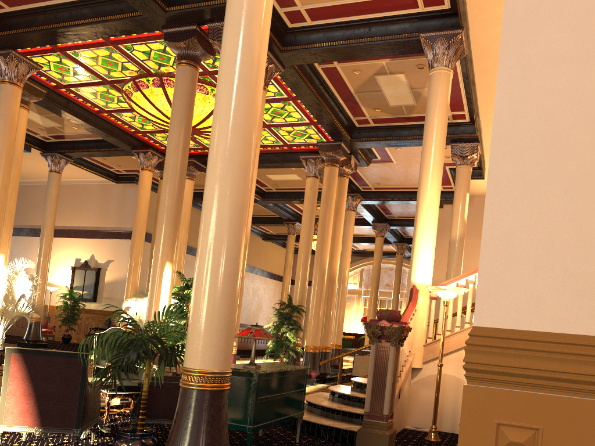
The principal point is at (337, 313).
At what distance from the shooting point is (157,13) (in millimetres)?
7732

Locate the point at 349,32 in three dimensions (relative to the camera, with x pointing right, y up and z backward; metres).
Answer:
(0.13, 4.49, -8.08)

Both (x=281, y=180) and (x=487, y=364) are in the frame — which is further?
(x=281, y=180)

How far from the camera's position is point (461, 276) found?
7.42m

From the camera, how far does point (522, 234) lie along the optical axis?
172cm

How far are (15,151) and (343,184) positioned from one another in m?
7.34

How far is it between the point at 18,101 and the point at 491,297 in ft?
36.1

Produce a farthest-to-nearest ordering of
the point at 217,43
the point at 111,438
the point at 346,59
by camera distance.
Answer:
the point at 346,59
the point at 217,43
the point at 111,438

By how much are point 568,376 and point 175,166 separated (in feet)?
25.2

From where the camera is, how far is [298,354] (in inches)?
522

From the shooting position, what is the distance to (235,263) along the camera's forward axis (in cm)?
375

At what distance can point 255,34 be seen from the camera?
3780mm

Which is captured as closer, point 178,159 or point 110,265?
point 178,159

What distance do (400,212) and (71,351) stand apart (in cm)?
1242

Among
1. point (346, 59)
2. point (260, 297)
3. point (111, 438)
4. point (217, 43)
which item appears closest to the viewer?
point (111, 438)

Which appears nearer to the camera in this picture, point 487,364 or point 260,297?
point 487,364

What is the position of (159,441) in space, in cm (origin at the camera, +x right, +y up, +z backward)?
(-182, -132, -522)

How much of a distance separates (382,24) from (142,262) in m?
13.6

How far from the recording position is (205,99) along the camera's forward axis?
10585 millimetres

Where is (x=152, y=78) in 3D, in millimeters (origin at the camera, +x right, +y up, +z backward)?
(-3812, 4751, -10239)

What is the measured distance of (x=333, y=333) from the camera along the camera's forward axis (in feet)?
54.3

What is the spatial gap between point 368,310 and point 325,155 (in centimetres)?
906

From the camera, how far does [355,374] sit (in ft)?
51.2
